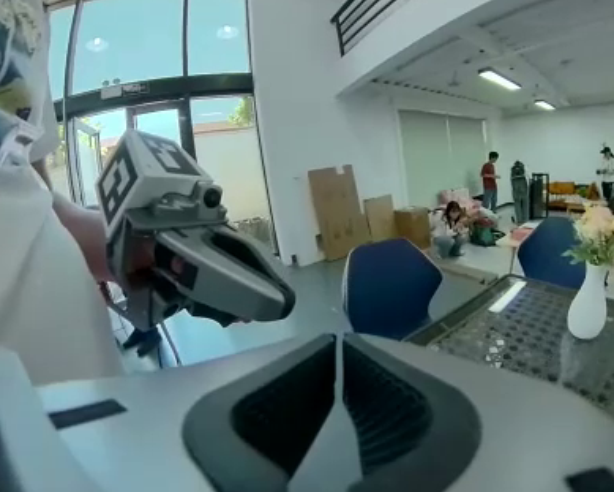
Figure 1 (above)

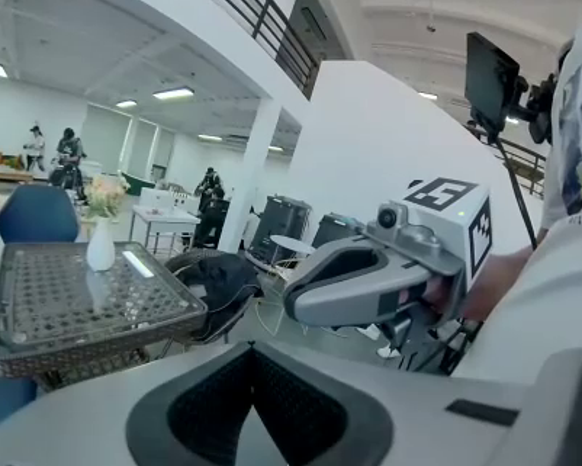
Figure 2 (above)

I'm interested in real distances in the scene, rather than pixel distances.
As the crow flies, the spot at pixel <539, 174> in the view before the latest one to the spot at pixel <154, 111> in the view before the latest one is 7.15 m.
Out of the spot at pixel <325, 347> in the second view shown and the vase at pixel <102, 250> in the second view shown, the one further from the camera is the spot at pixel <325, 347> in the second view shown.
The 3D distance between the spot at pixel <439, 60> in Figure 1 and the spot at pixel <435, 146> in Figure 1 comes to 1.94 m.
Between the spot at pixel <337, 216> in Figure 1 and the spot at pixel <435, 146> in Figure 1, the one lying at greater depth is the spot at pixel <435, 146> in Figure 1.
